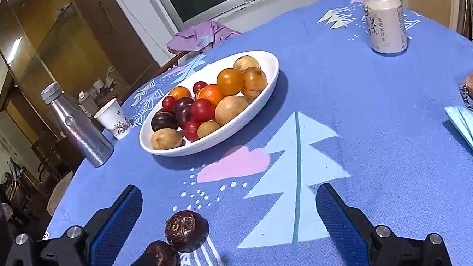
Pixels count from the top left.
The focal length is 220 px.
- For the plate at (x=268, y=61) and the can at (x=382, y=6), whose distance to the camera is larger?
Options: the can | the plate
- the plate
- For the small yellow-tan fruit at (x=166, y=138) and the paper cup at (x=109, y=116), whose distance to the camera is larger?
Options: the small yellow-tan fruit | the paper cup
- the paper cup
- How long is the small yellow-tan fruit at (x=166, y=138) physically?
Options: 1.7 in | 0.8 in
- 1.7 in
